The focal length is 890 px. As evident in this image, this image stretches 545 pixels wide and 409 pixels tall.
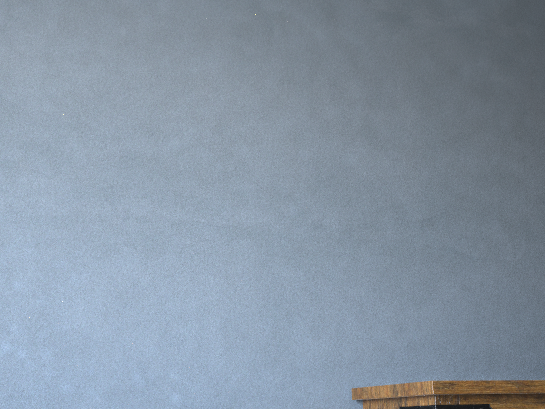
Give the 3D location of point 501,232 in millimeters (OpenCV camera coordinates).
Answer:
(873, 108, 3404)

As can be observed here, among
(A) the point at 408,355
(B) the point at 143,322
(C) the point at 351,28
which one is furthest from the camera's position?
(C) the point at 351,28

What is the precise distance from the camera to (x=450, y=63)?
349 cm

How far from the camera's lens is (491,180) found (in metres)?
3.44

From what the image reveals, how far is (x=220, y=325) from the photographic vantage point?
2.80m

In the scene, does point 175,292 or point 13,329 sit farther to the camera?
point 175,292

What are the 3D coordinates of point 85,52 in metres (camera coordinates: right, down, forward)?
(-0.59, -0.48, 2.82)

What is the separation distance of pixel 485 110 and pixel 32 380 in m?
2.02

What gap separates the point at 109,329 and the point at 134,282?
0.55 ft

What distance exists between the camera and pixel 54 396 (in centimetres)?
252

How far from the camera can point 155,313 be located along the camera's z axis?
8.92 ft

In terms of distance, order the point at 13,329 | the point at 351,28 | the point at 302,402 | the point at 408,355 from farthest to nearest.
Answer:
the point at 351,28, the point at 408,355, the point at 302,402, the point at 13,329

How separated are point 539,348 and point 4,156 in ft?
6.78

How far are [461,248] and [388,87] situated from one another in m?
0.65

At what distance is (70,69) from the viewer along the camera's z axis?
2.78 m

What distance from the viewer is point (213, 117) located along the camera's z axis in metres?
2.97

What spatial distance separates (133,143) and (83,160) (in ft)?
0.58

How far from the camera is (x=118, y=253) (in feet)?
8.89

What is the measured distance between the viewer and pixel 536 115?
3624 millimetres

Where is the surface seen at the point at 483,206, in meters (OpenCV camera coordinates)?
(0.80, 0.01, 3.39)

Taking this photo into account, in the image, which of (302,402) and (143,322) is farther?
(302,402)

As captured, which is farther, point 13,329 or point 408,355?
point 408,355

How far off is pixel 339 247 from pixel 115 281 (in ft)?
2.66
